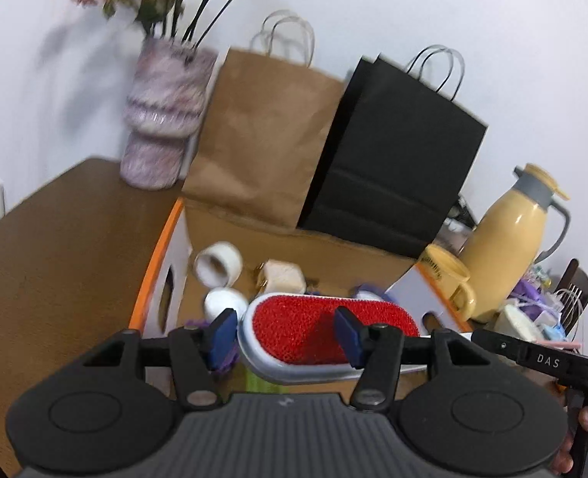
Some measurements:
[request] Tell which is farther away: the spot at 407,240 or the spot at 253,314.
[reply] the spot at 407,240
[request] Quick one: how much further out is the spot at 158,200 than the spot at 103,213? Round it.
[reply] about 8 cm
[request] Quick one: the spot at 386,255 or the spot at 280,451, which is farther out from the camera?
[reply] the spot at 386,255
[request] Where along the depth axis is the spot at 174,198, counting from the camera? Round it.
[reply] about 43 cm
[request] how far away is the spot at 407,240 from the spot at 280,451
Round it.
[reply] about 52 cm
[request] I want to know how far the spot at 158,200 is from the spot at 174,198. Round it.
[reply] about 3 cm
